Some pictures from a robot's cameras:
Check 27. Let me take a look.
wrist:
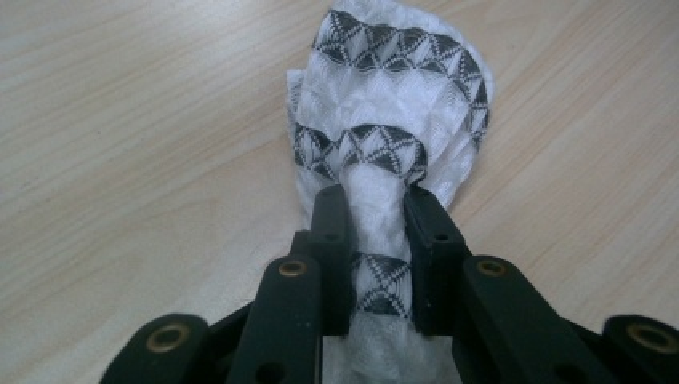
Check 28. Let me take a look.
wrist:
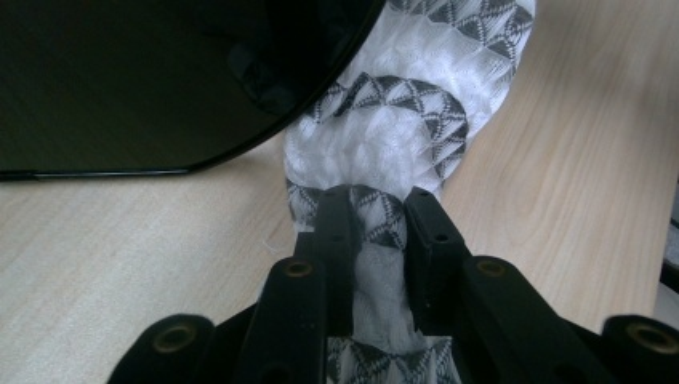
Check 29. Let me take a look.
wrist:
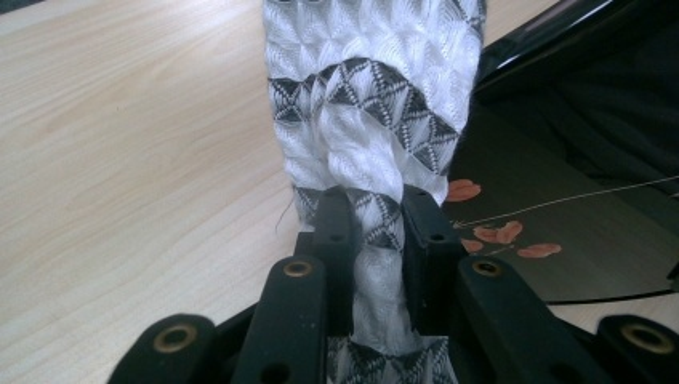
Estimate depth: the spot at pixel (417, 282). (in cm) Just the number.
7.7
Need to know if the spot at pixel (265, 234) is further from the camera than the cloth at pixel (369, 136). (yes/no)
Yes
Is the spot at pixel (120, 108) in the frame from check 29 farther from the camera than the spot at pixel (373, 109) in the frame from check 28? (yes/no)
Yes
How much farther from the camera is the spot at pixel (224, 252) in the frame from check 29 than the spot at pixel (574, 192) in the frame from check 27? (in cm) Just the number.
9.5
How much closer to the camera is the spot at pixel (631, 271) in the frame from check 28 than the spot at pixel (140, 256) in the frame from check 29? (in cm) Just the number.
6.5
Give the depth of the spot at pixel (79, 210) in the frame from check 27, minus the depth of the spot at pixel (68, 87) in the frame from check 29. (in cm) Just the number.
-13.2
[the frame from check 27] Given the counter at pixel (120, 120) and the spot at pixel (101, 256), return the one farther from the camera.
counter at pixel (120, 120)
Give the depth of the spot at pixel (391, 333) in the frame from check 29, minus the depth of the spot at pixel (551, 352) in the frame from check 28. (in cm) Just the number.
3.6
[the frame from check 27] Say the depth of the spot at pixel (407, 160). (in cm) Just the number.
8.8
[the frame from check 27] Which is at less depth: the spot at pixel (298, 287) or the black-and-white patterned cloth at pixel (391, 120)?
spot at pixel (298, 287)
